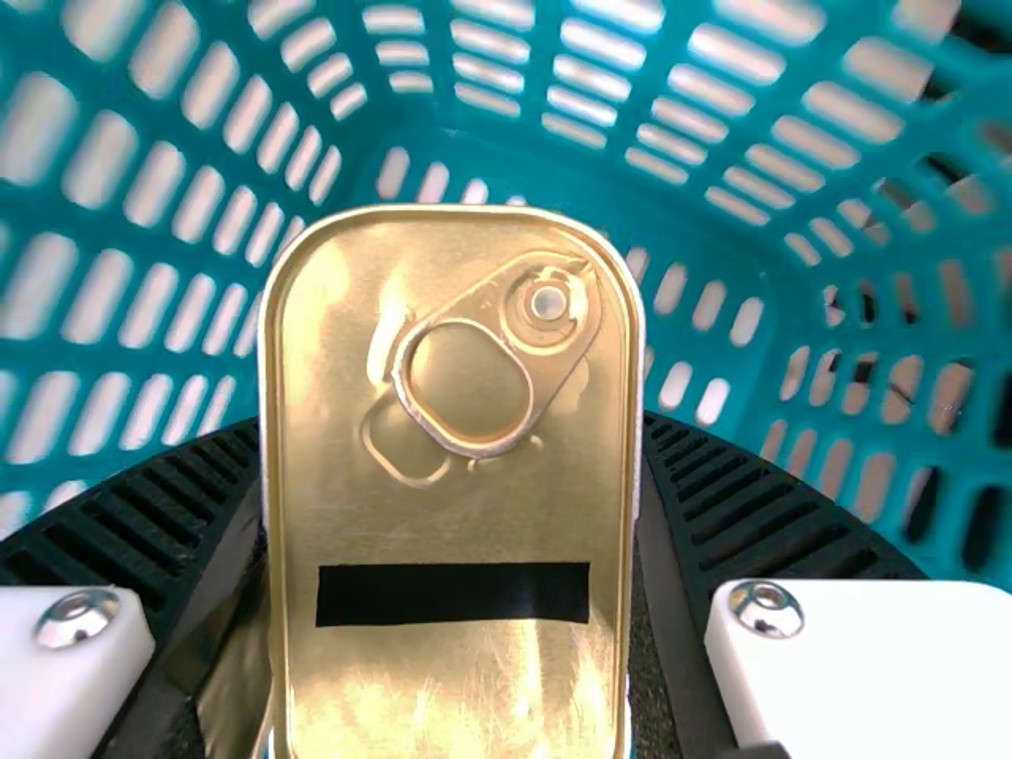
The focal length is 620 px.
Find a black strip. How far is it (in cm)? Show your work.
Location: (356, 593)
Edges: (318, 596), (588, 592)
Size in pixels = √((588 − 318)² + (596 − 592)²) = 270 px
True size ≈ 4.1 cm
Distance = focal length × true size ÷ size in pixels = 620 × 4.1 ÷ 270 = 9.4 cm
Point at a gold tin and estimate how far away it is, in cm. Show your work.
Location: (451, 348)
Edges: (266, 482), (636, 482)
Size in pixels = 636 − 266 = 370 px
True size ≈ 5.6 cm
Distance = focal length × true size ÷ size in pixels = 620 × 5.6 ÷ 370 = 9.4 cm
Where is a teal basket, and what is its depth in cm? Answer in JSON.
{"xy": [792, 165], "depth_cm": 19.4}
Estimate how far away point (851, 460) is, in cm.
19.8
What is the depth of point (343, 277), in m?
0.091
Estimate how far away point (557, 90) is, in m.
0.209
